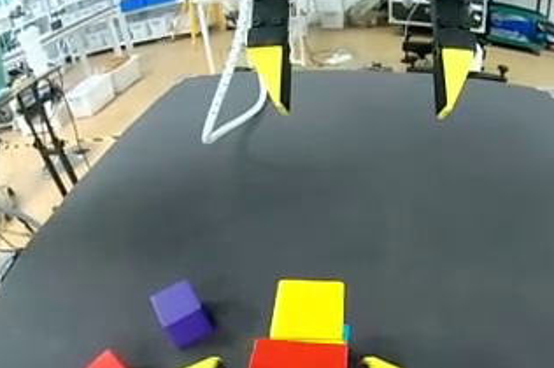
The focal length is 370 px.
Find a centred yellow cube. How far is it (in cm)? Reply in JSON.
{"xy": [307, 312], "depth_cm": 15.5}
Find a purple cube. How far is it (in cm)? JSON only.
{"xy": [179, 311], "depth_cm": 23.2}
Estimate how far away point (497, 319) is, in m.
0.237
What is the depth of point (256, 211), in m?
0.342
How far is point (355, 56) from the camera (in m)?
2.695
